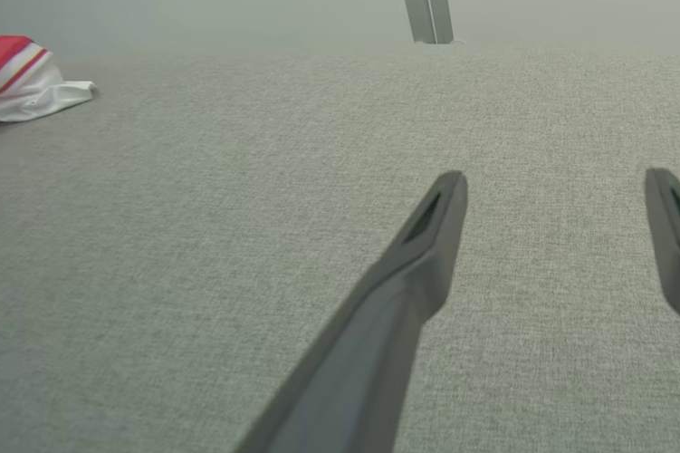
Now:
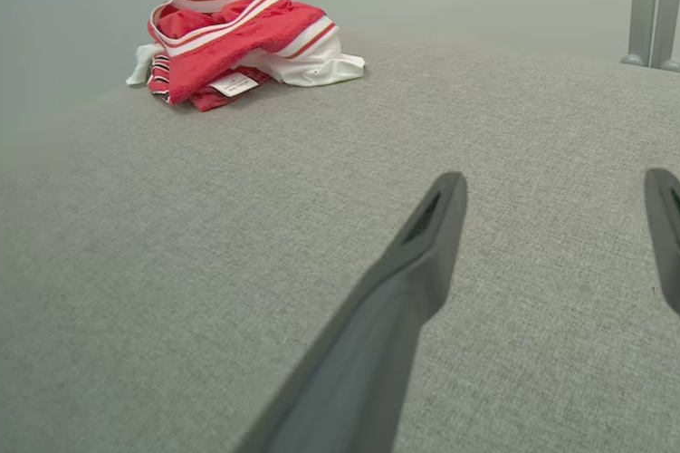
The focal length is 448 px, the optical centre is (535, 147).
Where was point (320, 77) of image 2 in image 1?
[41, 107]
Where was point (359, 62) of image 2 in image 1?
[85, 85]
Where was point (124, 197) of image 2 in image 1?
out of view
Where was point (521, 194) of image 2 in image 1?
[252, 162]
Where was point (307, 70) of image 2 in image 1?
[22, 102]
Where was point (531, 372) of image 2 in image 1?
[247, 289]
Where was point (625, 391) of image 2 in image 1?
[327, 277]
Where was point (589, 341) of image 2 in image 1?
[301, 252]
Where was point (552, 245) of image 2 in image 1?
[276, 193]
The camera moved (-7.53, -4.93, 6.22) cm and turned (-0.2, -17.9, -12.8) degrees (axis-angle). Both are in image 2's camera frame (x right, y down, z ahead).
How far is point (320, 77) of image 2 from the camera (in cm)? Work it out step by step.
Same point in image 1: (41, 107)
Lens distortion: too large to triangulate
Estimated depth ≈ 39.9 cm
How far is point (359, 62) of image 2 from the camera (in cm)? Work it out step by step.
Same point in image 1: (85, 85)
Lens distortion: too large to triangulate
Estimated depth ≈ 41.0 cm
